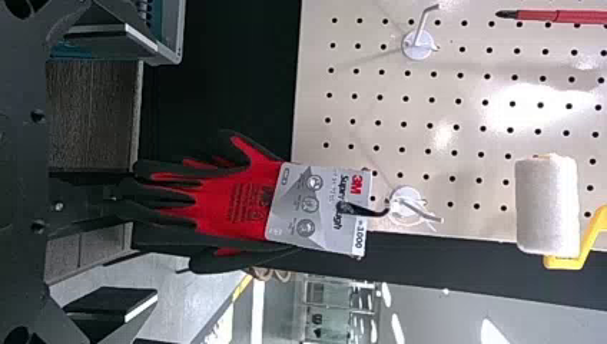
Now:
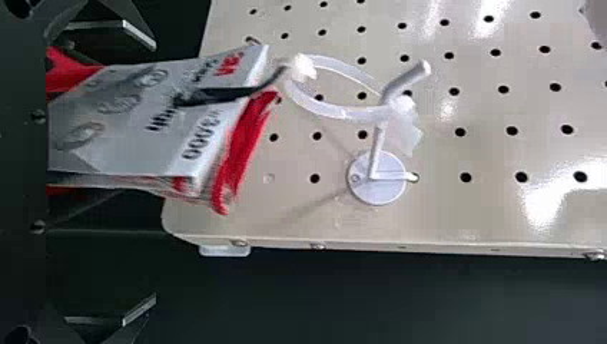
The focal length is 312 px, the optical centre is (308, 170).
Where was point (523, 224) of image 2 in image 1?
[471, 228]
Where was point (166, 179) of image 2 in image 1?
[350, 253]
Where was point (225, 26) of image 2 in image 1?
[311, 79]
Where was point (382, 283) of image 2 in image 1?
[397, 238]
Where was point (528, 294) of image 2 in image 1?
[468, 247]
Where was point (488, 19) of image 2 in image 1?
[485, 101]
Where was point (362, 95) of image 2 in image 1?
[402, 147]
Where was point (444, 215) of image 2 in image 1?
[436, 222]
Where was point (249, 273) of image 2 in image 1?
hidden
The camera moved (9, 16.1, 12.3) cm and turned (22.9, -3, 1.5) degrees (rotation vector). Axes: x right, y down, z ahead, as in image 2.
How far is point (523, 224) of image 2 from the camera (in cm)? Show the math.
Same point in image 1: (471, 228)
Lens distortion: small
Without the rotation = (471, 228) rotated by (-22.9, 3, -1.5) degrees = (528, 375)
Parallax in y = 375 - 224 = 151 px
Pixels from centre = 375 - 170 = 205 px
Depth = (focal length * move down - pixels from centre * move ahead) / parallax = (312 * 16.1 - 205 * 12.3) / 151 = (5023.2 - 2521.5) / 151 = 2501.7 / 151 = 16.6 cm
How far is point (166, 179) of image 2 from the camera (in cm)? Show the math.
Same point in image 1: (350, 253)
Lens distortion: small
Without the rotation = (350, 253) rotated by (-22.9, 3, -1.5) degrees = (383, 412)
Parallax in y = 412 - 179 = 233 px
Pixels from centre = 412 - 170 = 242 px
Depth = (focal length * move down - pixels from centre * move ahead) / parallax = (312 * 16.1 - 242 * 12.3) / 233 = (5023.2 - 2976.6) / 233 = 2046.6 / 233 = 8.8 cm
